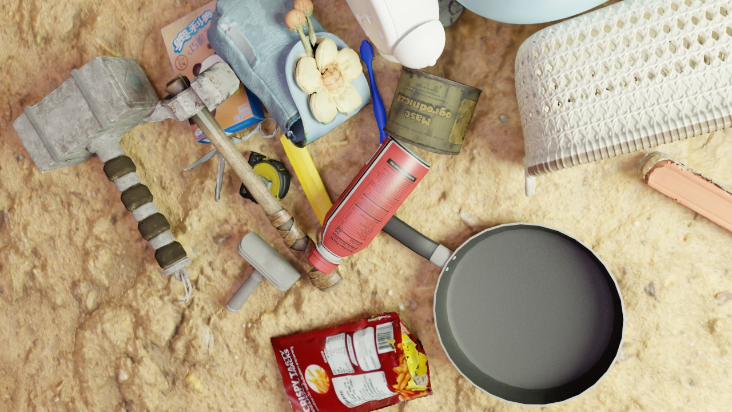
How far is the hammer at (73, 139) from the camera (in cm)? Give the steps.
Edges: (31, 105), (187, 300)
Real span parallel to the image plane ≈ 33.4 cm
Apparent span = √((187 − 31)² + (300 − 105)²) = 250 px
Focal length ≈ 520 px
Distance = focal length × real span / apparent span = 520 × 33.4 / 250 = 69.5 cm
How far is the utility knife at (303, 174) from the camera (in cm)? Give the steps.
Edges: (281, 135), (323, 222)
Real span parallel to the image plane ≈ 12.0 cm
Apparent span = √((323 − 281)² + (222 − 135)²) = 97 px
Distance = focal length × real span / apparent span = 520 × 12.0 / 97 = 64.3 cm
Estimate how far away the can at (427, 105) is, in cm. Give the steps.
Edges: (392, 100), (469, 124)
Real span parallel to the image plane ≈ 8.8 cm
Apparent span = √((469 − 392)² + (124 − 100)²) = 81 px
Distance = focal length × real span / apparent span = 520 × 8.8 / 81 = 56.5 cm
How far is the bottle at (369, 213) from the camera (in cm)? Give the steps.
Edges: (410, 150), (317, 269)
Real span parallel to the image plane ≈ 17.6 cm
Apparent span = √((410 − 317)² + (269 − 150)²) = 151 px
Distance = focal length × real span / apparent span = 520 × 17.6 / 151 = 60.6 cm
